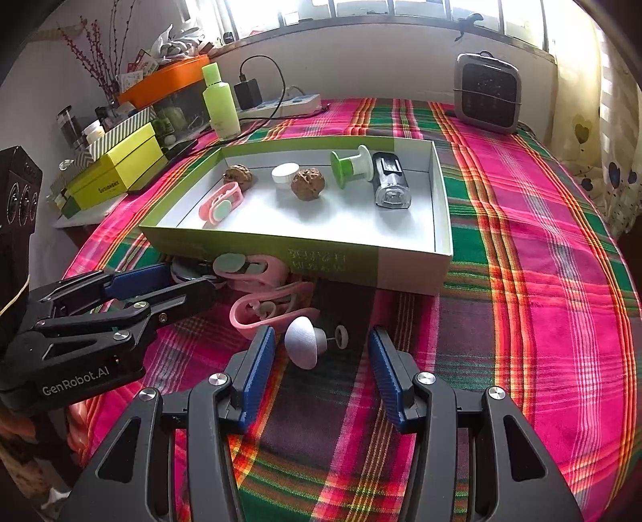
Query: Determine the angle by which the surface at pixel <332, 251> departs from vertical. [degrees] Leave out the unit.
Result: 4
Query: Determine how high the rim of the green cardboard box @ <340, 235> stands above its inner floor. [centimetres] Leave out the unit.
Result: 3.5
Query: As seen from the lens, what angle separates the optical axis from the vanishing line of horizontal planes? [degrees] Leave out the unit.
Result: 49
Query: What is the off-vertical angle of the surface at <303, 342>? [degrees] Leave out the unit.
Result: 59
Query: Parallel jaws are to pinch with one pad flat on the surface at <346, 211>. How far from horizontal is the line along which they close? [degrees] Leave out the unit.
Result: 89
